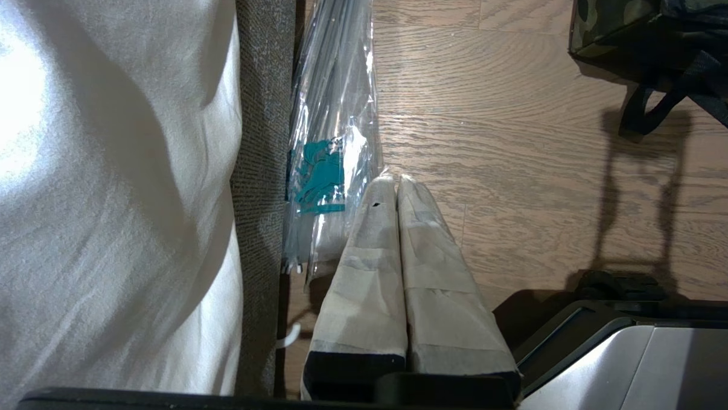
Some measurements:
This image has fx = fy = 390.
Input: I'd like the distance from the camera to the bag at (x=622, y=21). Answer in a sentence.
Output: From the lens, the bag at (x=622, y=21) is about 46.9 centimetres away.
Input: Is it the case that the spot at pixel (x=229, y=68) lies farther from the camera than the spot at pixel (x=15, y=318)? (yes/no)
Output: yes
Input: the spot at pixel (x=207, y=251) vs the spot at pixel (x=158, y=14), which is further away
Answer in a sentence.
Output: Between the spot at pixel (x=207, y=251) and the spot at pixel (x=158, y=14), the object deeper in the scene is the spot at pixel (x=207, y=251).
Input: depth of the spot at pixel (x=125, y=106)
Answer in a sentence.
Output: The depth of the spot at pixel (x=125, y=106) is 15.7 centimetres.
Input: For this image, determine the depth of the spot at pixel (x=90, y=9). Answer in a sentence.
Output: Measured from the camera, the spot at pixel (x=90, y=9) is 14.2 centimetres away.
